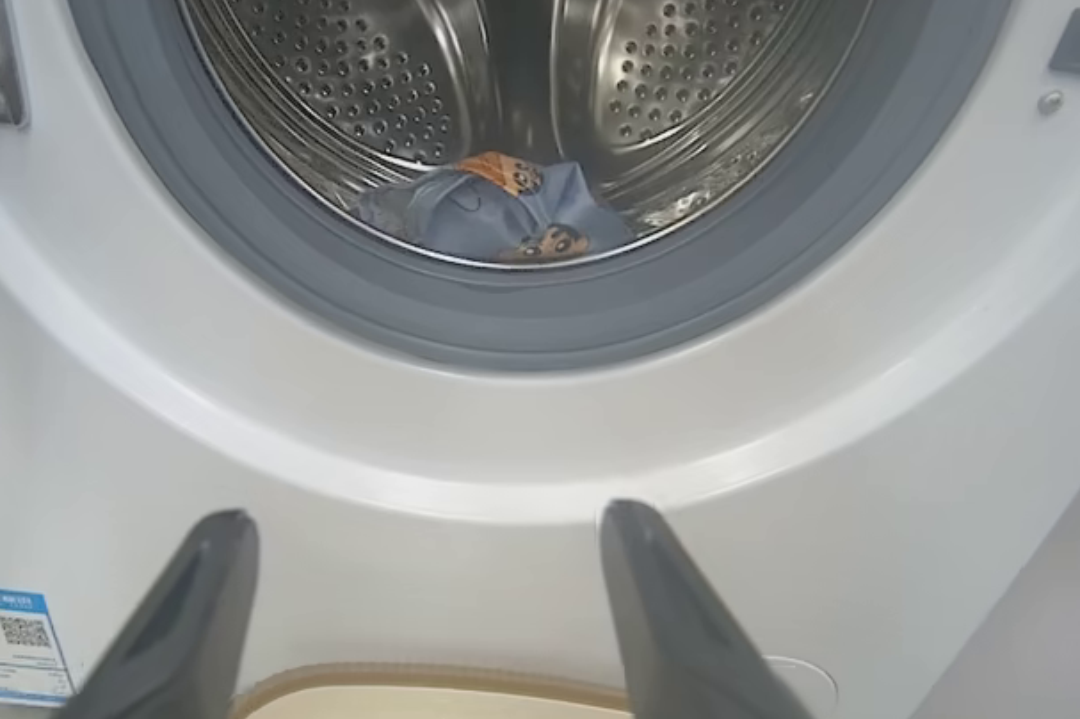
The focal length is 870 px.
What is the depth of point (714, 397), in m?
0.388
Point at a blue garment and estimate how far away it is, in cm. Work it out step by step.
Pixel: (490, 210)
Edge pixels: (360, 199), (616, 214)
Size in the image = sqrt((616 - 360)^2 + (214 - 199)^2) = 256 px
Real size ≈ 12.2 cm
Distance from the camera = focal length * real size / size in the image = 870 * 12.2 / 256 = 41.5 cm
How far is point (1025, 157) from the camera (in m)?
0.322
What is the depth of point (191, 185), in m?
0.335
